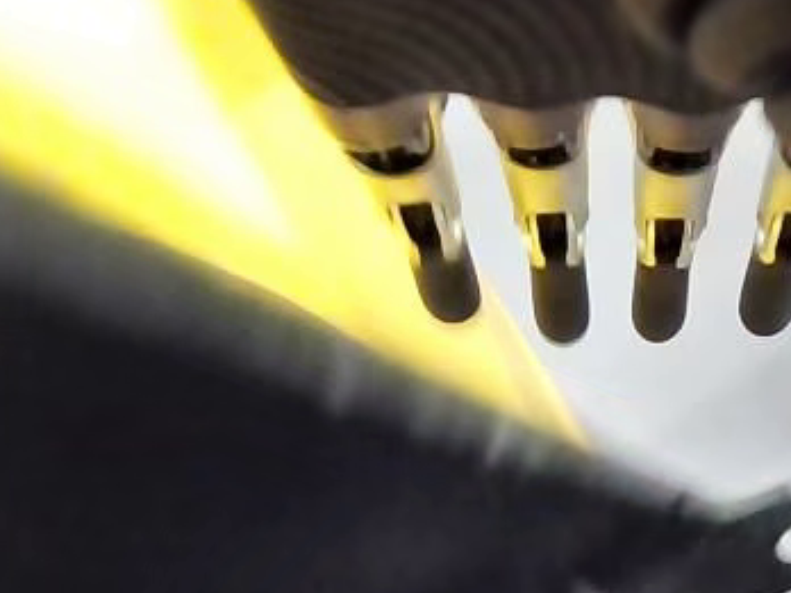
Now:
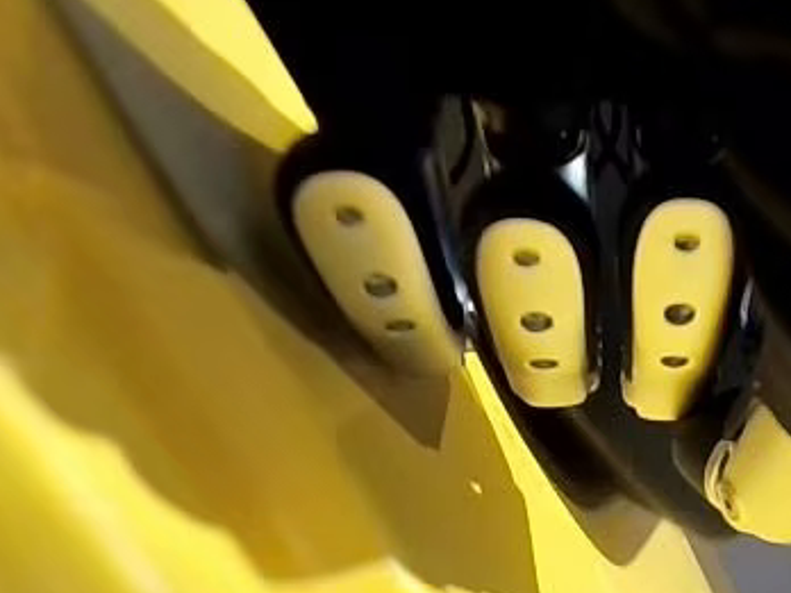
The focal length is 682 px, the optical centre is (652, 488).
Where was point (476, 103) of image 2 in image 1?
moved
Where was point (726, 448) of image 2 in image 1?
moved
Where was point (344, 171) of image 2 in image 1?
moved
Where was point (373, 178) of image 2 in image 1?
moved
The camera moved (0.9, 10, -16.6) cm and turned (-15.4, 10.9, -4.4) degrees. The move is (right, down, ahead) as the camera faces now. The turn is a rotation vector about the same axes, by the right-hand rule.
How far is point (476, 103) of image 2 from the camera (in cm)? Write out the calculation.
In image 1: it moved, so can't triangulate
Depth by eye ~ 7.8 cm
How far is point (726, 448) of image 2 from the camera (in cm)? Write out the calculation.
In image 1: it moved, so can't triangulate
Depth by eye ~ 9.7 cm
